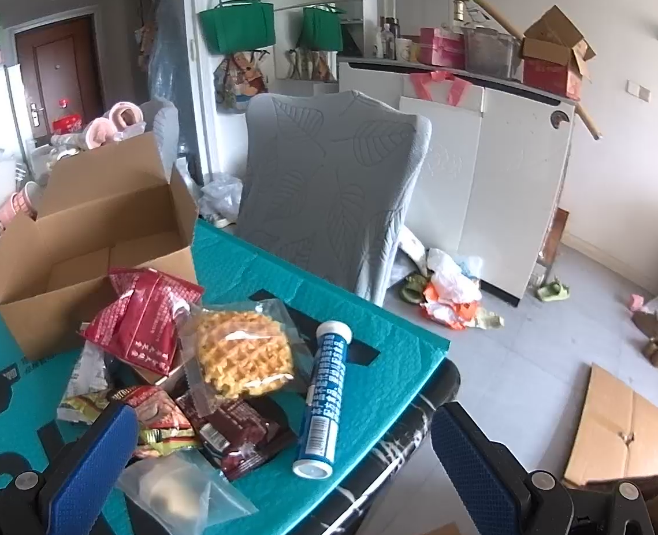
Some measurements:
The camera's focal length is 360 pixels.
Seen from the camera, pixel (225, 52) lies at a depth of 1.78 metres.
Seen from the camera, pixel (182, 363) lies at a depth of 0.28 metres.
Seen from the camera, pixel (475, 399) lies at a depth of 1.16 metres.
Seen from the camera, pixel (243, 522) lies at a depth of 0.20 metres.
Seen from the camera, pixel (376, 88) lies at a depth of 1.61 metres.
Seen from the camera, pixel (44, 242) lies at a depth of 0.44 metres.
